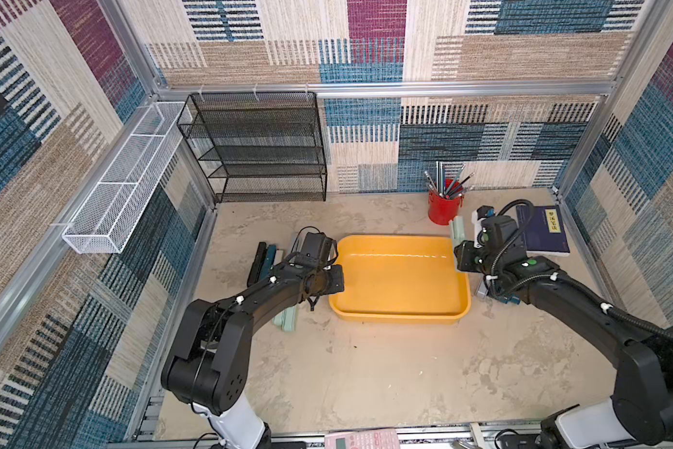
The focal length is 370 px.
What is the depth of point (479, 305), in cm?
97.8
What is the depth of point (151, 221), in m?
0.939
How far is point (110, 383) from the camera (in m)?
0.790
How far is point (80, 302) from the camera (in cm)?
71.2
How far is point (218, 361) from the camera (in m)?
0.470
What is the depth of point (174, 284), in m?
1.052
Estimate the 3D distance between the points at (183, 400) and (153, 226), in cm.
60.4
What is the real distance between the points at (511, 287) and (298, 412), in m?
0.541
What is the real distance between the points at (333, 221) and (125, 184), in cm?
56.0
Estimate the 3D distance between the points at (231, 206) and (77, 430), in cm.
69.0
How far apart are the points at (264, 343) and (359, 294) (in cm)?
27.0
